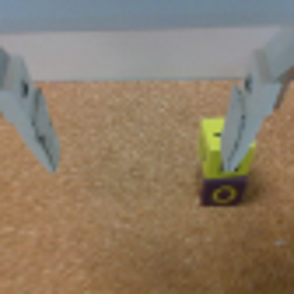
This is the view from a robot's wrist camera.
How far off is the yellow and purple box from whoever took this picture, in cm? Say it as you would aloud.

thirty centimetres

